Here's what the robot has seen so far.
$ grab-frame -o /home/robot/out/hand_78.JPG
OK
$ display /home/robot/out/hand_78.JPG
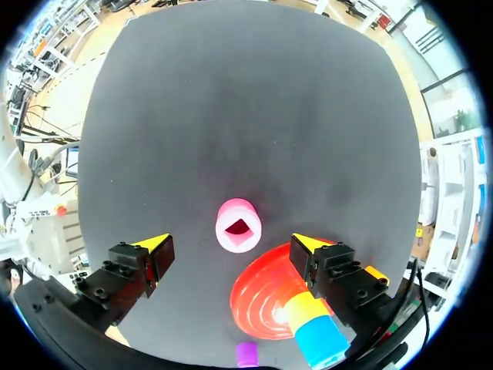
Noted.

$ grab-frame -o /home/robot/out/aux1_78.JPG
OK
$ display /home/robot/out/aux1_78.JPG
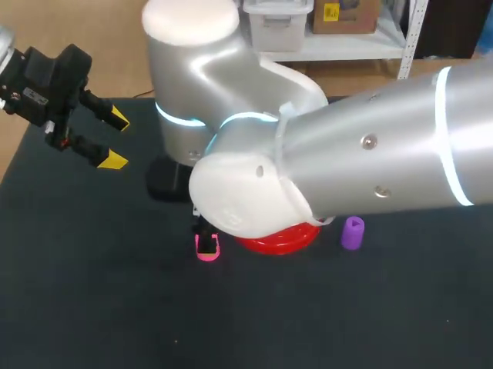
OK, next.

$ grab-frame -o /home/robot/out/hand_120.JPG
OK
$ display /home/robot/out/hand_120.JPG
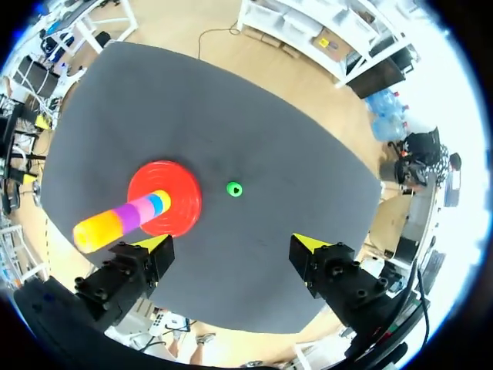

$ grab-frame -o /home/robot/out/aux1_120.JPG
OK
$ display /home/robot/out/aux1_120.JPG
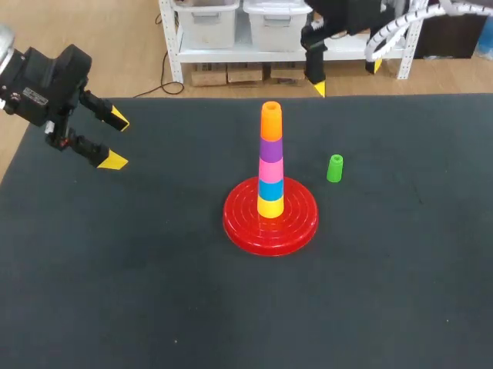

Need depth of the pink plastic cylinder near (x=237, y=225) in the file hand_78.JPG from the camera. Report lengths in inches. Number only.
4.7

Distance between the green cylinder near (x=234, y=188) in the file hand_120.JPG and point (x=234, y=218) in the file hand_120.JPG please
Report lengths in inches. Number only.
3.2

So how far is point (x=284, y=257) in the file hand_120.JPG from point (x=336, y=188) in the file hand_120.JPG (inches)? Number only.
9.3

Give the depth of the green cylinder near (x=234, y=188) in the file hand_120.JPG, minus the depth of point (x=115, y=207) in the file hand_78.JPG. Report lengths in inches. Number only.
6.2

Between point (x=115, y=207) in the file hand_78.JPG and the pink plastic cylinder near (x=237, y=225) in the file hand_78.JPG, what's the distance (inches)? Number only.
6.3

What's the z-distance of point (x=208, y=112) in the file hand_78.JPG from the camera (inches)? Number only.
6.6

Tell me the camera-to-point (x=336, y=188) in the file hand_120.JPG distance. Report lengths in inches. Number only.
15.6

